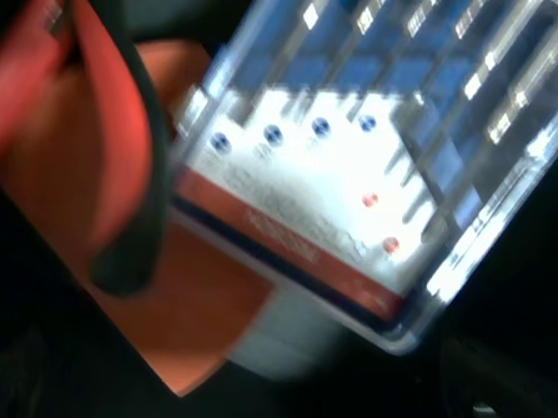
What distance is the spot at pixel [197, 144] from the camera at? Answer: roughly 10.2 centimetres
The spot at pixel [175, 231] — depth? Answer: roughly 11.2 centimetres
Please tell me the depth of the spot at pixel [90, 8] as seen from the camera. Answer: roughly 9.2 centimetres
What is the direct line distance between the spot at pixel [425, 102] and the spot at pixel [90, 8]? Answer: roughly 8.3 centimetres
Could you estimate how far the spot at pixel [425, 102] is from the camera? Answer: roughly 9.9 centimetres
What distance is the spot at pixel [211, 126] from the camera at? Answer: roughly 10.1 centimetres
